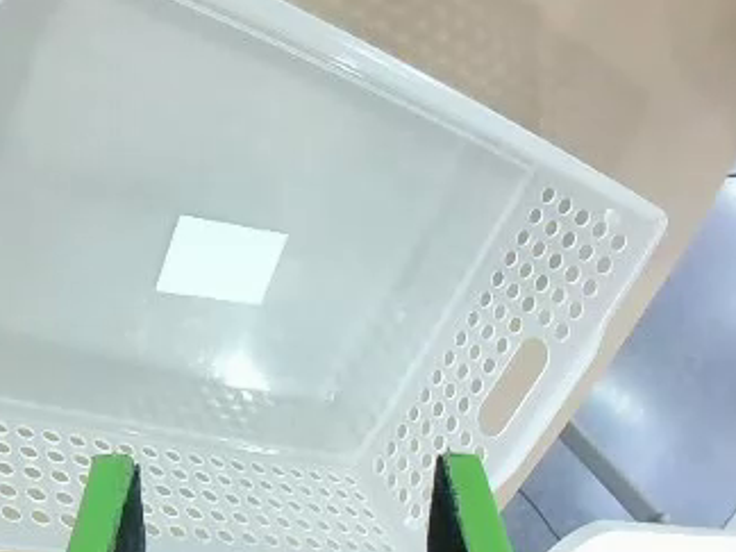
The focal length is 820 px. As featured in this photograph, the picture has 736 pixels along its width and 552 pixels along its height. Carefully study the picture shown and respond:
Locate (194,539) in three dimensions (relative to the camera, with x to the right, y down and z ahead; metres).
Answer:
(-0.070, 0.109, 0.321)

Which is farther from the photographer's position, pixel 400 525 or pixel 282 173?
pixel 400 525

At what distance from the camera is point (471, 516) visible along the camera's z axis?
125 millimetres

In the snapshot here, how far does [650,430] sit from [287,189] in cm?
218.6

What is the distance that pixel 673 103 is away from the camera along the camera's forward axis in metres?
0.420

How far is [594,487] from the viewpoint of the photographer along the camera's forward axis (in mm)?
2027

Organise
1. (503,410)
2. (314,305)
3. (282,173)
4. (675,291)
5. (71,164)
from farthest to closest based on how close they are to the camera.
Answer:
(675,291) > (503,410) > (314,305) > (282,173) > (71,164)

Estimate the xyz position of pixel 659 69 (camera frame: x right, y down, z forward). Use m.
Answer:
(0.154, -0.107, 0.403)

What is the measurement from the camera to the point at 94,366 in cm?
33.1

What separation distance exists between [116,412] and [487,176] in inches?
7.90

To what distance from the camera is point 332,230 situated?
13.96 inches

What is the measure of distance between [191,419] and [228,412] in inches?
0.71

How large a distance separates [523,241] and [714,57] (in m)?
0.157

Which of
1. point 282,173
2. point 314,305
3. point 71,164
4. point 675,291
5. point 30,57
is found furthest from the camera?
point 675,291

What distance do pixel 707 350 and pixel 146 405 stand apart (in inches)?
85.94

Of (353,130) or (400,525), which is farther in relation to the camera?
(400,525)

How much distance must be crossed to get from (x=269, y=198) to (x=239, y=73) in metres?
0.055

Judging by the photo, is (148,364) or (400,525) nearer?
(148,364)

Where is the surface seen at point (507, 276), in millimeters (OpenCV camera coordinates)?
(68, 0, 398)

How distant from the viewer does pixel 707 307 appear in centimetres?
212.7

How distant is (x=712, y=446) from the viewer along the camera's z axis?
2.554 m

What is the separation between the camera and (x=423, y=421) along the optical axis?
0.415 meters

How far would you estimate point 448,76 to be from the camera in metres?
0.345
